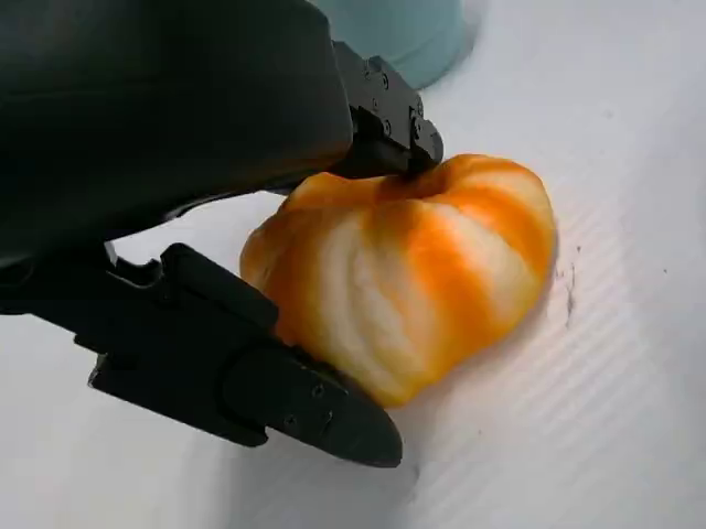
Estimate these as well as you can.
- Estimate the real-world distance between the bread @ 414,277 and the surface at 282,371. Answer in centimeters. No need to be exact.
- Around 4 centimeters.
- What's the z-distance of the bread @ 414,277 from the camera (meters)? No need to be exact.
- Around 0.11 meters.
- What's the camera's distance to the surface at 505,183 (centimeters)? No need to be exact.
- Around 13 centimeters.
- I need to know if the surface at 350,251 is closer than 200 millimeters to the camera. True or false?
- True.
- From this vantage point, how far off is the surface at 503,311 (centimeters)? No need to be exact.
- Around 12 centimeters.
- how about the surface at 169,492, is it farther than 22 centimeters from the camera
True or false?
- False.
